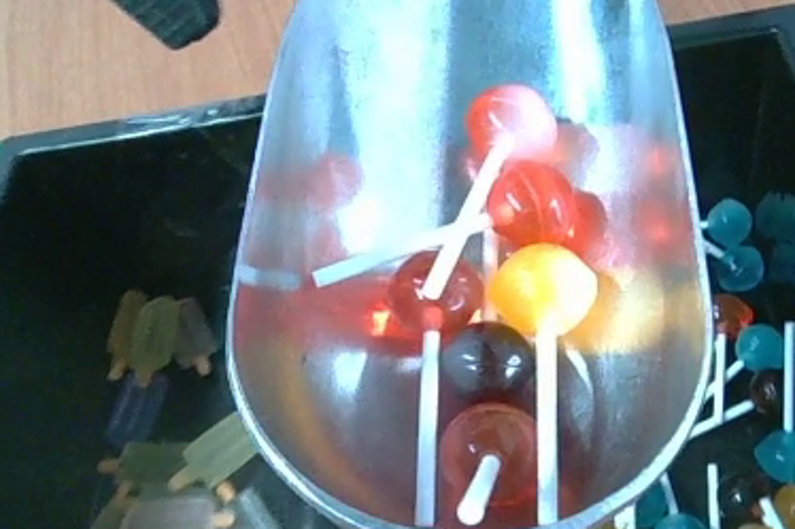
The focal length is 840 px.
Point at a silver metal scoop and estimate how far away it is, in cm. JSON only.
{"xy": [400, 30], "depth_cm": 13.8}
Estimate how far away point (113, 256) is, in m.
0.28
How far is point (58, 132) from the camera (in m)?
0.26
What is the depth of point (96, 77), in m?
0.40
